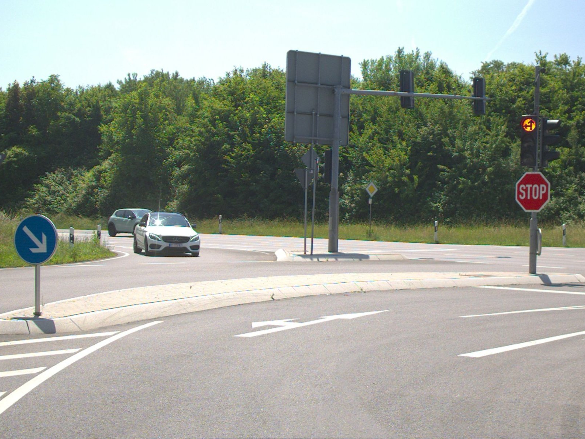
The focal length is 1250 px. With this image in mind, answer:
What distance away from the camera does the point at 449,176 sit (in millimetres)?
75781

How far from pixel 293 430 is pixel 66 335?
21.9 ft

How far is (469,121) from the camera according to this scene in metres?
76.9

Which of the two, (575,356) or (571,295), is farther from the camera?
(571,295)

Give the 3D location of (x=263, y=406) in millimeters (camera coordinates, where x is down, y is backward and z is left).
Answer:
(1374, -9241, 217)

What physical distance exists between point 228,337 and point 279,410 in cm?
530

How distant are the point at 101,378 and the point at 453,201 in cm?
6417

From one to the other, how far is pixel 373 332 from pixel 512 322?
252 centimetres

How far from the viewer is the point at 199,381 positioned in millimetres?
10504

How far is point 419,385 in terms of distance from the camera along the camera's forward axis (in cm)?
1049

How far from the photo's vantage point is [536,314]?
716 inches

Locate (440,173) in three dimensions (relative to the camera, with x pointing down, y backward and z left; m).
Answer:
(-2.80, -76.61, -9.06)

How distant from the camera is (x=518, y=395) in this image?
1001cm

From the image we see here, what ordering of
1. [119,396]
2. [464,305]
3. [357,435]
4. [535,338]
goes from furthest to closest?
[464,305], [535,338], [119,396], [357,435]

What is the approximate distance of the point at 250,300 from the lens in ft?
64.0

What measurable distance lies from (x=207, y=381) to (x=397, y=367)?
2.00 meters

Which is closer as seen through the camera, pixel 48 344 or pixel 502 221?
pixel 48 344

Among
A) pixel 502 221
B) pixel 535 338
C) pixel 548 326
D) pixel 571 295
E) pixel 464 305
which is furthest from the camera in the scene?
pixel 502 221

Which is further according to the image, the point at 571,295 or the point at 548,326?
the point at 571,295

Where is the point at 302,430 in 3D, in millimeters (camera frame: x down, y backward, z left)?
(1387, -8303, -66)

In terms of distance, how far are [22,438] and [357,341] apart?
6.41 m

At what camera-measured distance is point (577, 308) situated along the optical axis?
1966 cm

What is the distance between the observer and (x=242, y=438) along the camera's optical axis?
26.4ft
